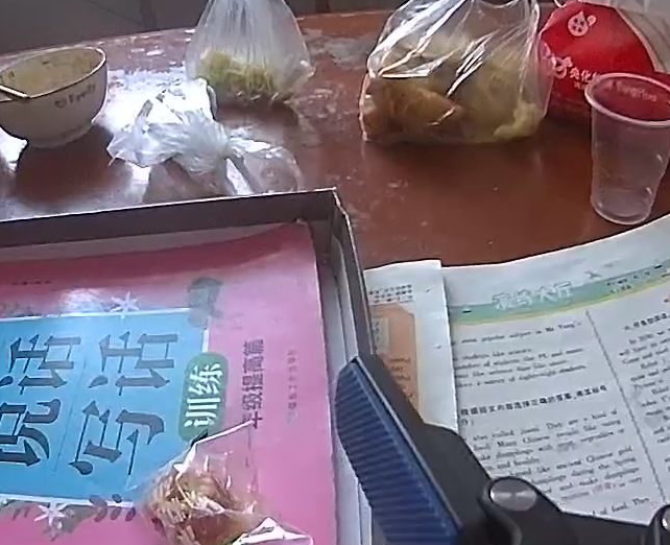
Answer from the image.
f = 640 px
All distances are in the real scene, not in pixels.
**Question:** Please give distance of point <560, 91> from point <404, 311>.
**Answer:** ~23.4 centimeters

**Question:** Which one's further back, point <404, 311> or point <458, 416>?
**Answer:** point <404, 311>

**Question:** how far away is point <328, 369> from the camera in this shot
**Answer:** ~28.5 centimeters

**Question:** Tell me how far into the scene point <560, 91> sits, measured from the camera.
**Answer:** ~44.5 centimeters

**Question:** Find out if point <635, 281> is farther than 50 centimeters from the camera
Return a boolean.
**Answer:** false

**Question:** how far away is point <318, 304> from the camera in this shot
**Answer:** ~31.2 centimeters

